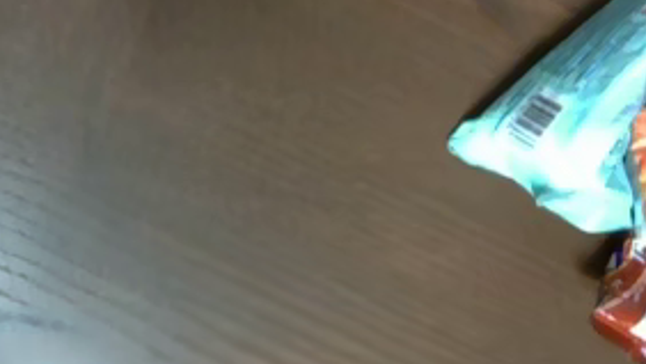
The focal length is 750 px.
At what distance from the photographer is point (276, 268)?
1.014 ft

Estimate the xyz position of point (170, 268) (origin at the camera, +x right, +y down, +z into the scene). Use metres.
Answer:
(-0.062, 0.035, 0.296)

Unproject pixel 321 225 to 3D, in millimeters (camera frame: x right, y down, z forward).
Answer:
(-2, 18, 312)

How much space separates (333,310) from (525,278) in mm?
87

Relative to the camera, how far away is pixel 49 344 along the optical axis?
28.6 cm

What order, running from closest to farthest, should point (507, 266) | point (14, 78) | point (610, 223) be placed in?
point (14, 78)
point (610, 223)
point (507, 266)

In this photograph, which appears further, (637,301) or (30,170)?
(637,301)

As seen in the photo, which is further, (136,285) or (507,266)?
(507,266)

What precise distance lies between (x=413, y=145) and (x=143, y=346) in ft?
0.46

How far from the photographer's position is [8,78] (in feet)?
0.87

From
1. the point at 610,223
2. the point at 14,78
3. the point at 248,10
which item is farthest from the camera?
the point at 610,223

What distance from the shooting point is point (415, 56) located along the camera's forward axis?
0.31 meters

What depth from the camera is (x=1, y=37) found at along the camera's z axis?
10.36 inches

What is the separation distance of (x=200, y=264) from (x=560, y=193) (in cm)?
14.1

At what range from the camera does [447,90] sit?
319mm

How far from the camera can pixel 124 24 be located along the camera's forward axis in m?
0.28

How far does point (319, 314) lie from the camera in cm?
31.8

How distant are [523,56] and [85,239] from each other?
0.19 metres

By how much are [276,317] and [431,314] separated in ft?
0.23

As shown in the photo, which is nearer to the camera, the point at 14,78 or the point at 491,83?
the point at 14,78

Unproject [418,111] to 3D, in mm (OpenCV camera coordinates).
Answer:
(37, -29, 316)

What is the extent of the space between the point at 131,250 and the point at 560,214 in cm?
16.9

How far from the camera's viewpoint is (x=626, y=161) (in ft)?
0.99
